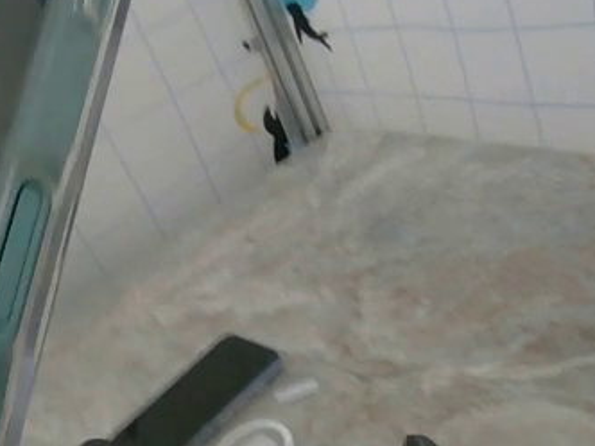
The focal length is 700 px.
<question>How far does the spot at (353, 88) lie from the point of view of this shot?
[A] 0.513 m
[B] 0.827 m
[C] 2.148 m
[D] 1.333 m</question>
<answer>[B] 0.827 m</answer>
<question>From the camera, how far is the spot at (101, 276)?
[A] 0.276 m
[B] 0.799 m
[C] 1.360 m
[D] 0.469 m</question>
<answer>[B] 0.799 m</answer>
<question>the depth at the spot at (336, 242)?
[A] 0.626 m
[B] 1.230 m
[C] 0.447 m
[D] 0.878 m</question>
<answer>[A] 0.626 m</answer>
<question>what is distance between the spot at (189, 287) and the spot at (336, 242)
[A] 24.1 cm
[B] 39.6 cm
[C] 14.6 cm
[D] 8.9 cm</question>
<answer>[C] 14.6 cm</answer>
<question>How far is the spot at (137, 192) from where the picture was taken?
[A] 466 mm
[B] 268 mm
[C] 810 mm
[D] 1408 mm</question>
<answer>[C] 810 mm</answer>
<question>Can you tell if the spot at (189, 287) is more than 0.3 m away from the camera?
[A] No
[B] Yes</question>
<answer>[B] Yes</answer>
